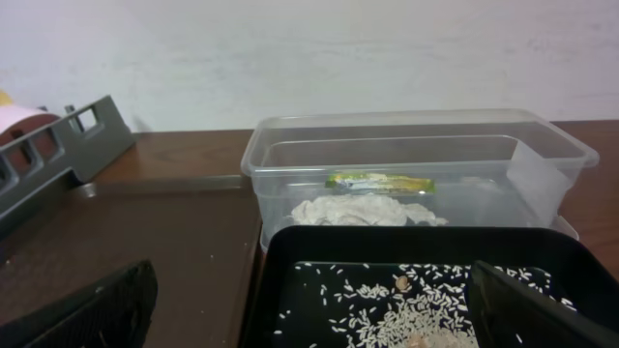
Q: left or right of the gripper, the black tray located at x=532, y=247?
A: right
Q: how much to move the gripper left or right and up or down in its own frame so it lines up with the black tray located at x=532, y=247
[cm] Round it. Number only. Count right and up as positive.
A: (21, -11)
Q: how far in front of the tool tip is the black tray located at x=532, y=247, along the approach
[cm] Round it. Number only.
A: 16
